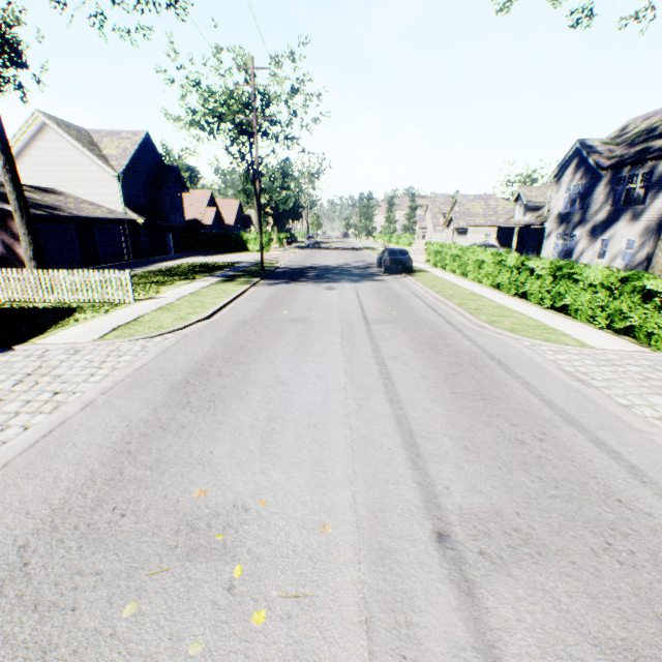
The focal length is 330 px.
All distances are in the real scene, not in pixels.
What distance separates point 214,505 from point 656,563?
4.28 metres

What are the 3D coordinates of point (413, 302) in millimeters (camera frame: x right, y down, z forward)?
(3432, -1187, 13812)

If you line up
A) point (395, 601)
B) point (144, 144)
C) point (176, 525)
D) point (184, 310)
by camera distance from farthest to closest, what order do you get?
1. point (144, 144)
2. point (184, 310)
3. point (176, 525)
4. point (395, 601)

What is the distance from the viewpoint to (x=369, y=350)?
8.23 metres

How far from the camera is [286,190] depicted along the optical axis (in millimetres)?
59469

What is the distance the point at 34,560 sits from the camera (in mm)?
2982

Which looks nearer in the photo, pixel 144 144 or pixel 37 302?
pixel 37 302

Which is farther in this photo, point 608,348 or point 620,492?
point 608,348

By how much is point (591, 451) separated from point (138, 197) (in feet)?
117

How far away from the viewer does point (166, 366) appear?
279 inches

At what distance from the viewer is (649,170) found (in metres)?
19.1

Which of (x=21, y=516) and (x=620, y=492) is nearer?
(x=21, y=516)

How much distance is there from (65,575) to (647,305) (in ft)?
39.9

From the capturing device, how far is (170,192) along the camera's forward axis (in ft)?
119

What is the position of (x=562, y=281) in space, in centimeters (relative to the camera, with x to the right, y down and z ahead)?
(807, -172, 1155)

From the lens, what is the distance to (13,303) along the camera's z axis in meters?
12.5

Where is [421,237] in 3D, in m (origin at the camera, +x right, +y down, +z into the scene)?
(18.65, -19.28, 68.19)

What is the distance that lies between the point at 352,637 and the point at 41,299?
1577 cm

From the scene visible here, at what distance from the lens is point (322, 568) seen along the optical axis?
2.95m

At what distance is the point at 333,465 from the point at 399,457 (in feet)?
2.93

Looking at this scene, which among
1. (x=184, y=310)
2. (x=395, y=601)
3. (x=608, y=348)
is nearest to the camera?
(x=395, y=601)

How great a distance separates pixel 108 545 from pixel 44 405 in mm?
3630

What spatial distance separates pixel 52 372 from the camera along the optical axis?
6.68m
